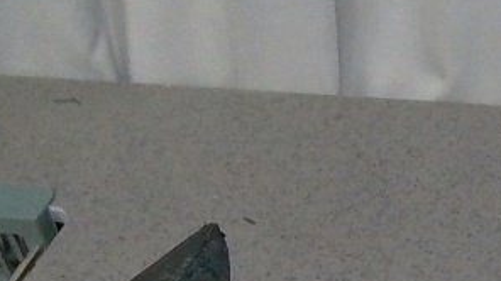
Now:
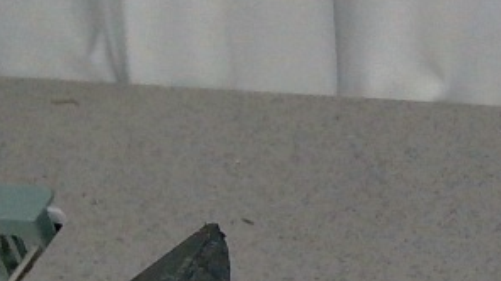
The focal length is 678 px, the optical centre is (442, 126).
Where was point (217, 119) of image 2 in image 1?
[219, 118]
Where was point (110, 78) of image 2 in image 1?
[112, 77]
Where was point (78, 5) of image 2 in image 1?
[80, 4]
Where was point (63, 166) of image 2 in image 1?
[65, 165]
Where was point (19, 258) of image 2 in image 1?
[21, 256]
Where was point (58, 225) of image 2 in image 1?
[59, 224]
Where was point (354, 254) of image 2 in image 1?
[356, 254]
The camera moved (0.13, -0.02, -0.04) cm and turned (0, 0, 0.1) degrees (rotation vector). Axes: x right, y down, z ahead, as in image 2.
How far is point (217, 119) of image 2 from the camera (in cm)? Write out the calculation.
Match in image 1: (219, 118)
Lens distortion: small
With the camera's turn undone = (219, 118) rotated by (0, 0, -0.1) degrees = (219, 118)
Shift in x = 219 − 217 = 2 px, too small to triangulate
Estimated depth ≈ 60.9 cm
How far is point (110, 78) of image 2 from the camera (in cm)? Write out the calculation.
Match in image 1: (112, 77)
Lens distortion: small
With the camera's turn undone = (112, 77) rotated by (0, 0, -0.1) degrees = (112, 78)
Shift in x = 112 − 110 = 2 px, too small to triangulate
Estimated depth ≈ 66.9 cm
